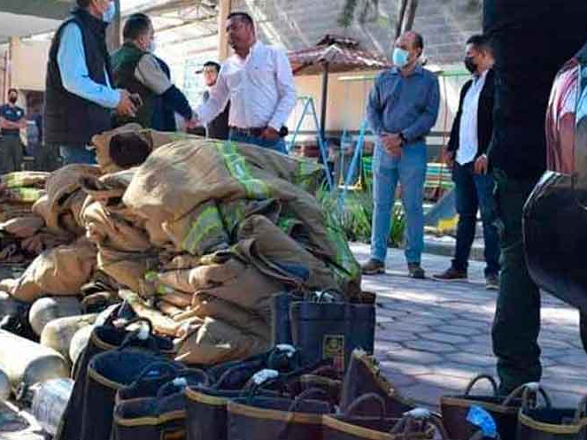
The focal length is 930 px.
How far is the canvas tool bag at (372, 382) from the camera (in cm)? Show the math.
Edge pixels: (339, 405), (414, 405)
True size ≈ 19.2 cm
Apparent size = 414 - 339 = 75 px
Depth = focal length × true size / apparent size = 930 × 19.2 / 75 = 238.1 cm
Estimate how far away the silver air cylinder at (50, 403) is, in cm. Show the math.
Edge pixels: (68, 377), (47, 433)
True size ≈ 22.5 cm
Apparent size = √((68 - 47)² + (433 - 377)²) = 60 px
Depth = focal length × true size / apparent size = 930 × 22.5 / 60 = 348.8 cm
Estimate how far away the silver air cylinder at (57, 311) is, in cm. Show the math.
Edge pixels: (29, 323), (78, 297)
True size ≈ 28.4 cm
Apparent size = √((78 - 29)² + (323 - 297)²) = 55 px
Depth = focal length × true size / apparent size = 930 × 28.4 / 55 = 480.2 cm
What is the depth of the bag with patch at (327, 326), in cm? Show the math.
Edge pixels: (289, 328), (375, 328)
True size ≈ 30.2 cm
Apparent size = 375 - 289 = 86 px
Depth = focal length × true size / apparent size = 930 × 30.2 / 86 = 326.6 cm
